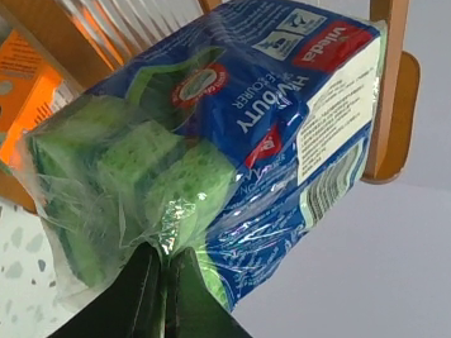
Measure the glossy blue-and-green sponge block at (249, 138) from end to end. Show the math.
Physical size: about 13.1 cm
Edge pixels: (59, 267), (383, 48)
Apparent size = sqrt((383 - 59)^2 + (267 - 48)^2) = 391 px
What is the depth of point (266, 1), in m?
0.190
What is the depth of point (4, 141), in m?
0.316
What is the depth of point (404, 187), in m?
0.957
